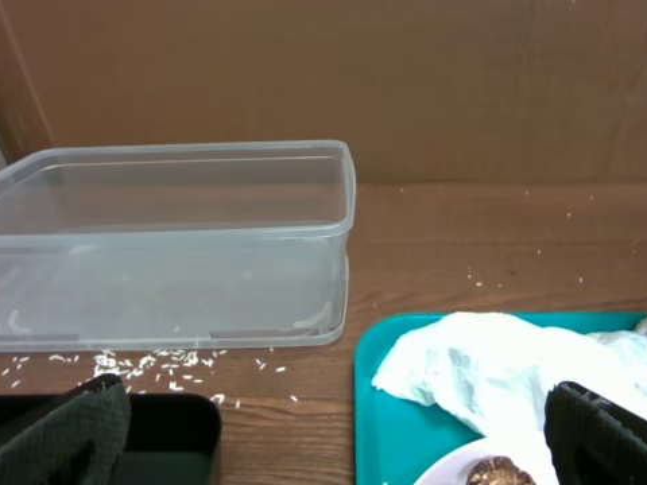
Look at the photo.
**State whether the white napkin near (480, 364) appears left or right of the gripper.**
Confirmed: right.

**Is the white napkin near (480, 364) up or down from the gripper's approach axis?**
In the gripper's own frame, pointing straight at the white napkin near (480, 364) requires the gripper to move down.

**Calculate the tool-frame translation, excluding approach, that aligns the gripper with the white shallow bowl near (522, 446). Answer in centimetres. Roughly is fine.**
The in-plane displacement from the gripper axis to the white shallow bowl near (522, 446) amounts to 10 centimetres right and 13 centimetres down.

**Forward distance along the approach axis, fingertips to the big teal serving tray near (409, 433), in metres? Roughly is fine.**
0.12 metres along the approach axis.

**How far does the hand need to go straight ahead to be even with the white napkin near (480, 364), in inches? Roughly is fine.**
Approx. 5 inches.

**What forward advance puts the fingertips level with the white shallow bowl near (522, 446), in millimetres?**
The white shallow bowl near (522, 446) is 96 millimetres ahead.

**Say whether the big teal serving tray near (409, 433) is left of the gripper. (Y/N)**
N

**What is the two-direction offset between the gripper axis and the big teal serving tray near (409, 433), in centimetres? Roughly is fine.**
The alignment correction needed for the big teal serving tray near (409, 433) in the tool frame is 4 centimetres right and 15 centimetres down.

